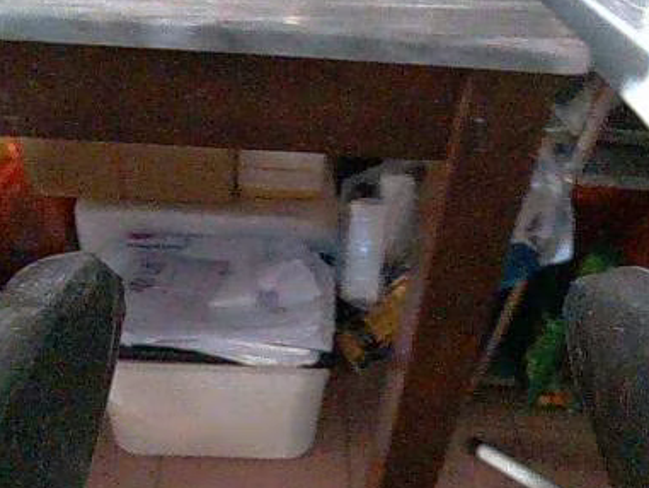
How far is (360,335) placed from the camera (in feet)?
3.277

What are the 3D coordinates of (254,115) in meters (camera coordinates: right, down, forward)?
(-0.046, -0.085, 0.457)

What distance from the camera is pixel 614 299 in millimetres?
90

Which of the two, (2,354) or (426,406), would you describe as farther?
(426,406)

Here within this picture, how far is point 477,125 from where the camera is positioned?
0.458 metres

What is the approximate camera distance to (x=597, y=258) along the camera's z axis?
90.5cm

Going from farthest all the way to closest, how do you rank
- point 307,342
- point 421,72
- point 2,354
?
point 307,342 → point 421,72 → point 2,354

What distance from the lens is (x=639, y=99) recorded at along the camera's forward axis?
450mm

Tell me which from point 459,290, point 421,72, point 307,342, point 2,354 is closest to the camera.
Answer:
point 2,354

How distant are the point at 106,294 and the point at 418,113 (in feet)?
1.282

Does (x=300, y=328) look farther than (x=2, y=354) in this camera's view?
Yes

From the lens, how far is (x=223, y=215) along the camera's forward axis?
0.985m

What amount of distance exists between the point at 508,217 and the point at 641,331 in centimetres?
43.4

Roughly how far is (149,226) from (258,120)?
0.561 m

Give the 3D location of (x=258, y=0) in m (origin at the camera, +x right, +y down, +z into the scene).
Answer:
(-0.042, -0.154, 0.439)

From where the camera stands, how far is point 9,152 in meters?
0.983

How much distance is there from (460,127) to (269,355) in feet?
1.523

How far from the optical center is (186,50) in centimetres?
42.3

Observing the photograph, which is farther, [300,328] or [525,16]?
[300,328]

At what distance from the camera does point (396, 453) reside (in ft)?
2.177

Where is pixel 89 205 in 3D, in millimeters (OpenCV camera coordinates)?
(-340, -56, 989)

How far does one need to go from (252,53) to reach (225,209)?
1.909ft

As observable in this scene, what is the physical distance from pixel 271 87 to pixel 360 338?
0.614 m
